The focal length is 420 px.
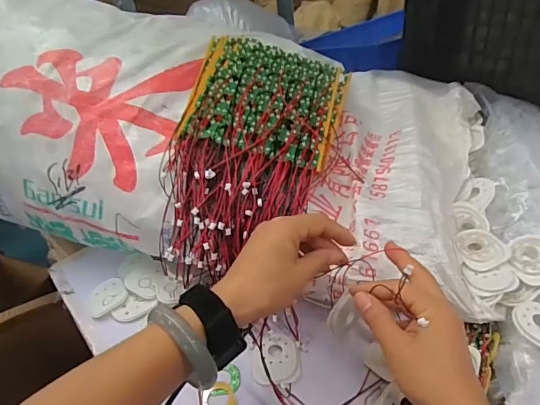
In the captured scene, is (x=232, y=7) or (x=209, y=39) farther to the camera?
(x=232, y=7)

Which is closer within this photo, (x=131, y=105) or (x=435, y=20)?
(x=131, y=105)

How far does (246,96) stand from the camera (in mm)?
528

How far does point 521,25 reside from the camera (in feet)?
1.91

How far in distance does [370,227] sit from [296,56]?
0.28 meters

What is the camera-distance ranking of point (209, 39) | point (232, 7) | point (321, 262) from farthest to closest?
point (232, 7) > point (209, 39) > point (321, 262)

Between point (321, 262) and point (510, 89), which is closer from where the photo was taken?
point (321, 262)

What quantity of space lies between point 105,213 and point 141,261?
0.10 metres

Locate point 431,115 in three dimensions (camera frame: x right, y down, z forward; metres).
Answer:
(0.225, -0.122, 0.594)

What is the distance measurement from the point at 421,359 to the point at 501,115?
1.327ft

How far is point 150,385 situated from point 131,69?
391mm

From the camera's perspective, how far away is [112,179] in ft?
1.63

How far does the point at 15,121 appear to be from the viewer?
1.665 ft

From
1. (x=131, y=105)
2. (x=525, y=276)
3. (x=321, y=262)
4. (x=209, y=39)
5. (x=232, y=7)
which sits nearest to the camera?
(x=321, y=262)

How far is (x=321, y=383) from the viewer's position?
1.418 ft

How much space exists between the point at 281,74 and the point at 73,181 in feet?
0.96

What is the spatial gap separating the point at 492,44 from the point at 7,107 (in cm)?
65.9

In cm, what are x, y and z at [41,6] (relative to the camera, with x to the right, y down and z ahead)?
(-31.3, -26.8, 58.1)

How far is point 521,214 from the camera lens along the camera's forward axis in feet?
1.60

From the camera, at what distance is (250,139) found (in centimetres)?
48.9

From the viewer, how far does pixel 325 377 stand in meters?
0.44

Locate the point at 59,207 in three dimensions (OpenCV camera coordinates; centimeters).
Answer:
(-25.7, 0.7, 51.9)

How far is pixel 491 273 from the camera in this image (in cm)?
45.0
